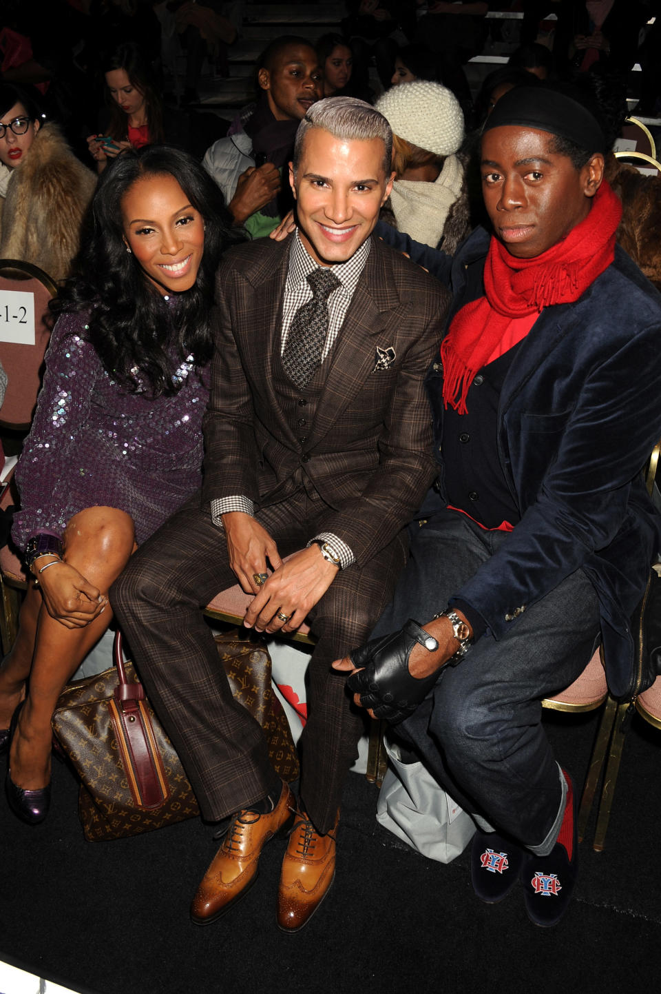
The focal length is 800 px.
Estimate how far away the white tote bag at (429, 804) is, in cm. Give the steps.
Endpoints: (385, 737), (451, 861)
Actual span ≈ 39.6 cm
Span in the image = √((451 - 385)² + (861 - 737)²) = 140 px
Distance = focal length · actual span / span in the image = 800 · 39.6 / 140 = 226.3 cm
